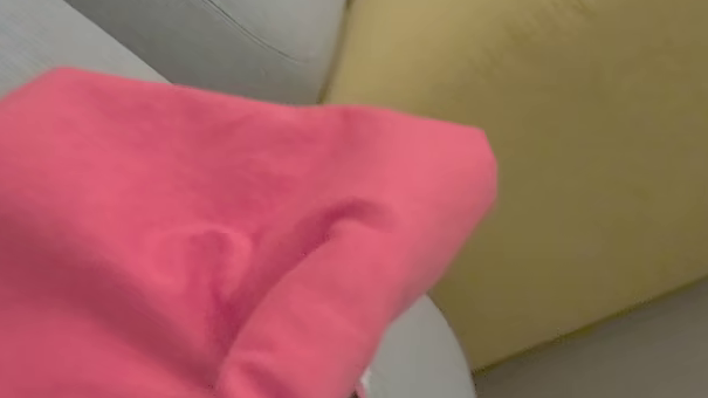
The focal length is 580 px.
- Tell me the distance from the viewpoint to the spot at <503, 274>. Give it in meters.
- Around 0.513 meters.
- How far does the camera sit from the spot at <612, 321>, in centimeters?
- 56.2 centimeters, roughly.
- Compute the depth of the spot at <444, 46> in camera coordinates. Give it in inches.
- That's 19.3 inches.
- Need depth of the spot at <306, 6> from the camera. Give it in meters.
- It's 0.602 meters away.
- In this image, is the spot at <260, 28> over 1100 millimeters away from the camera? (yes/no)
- no
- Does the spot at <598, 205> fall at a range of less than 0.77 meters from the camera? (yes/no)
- yes
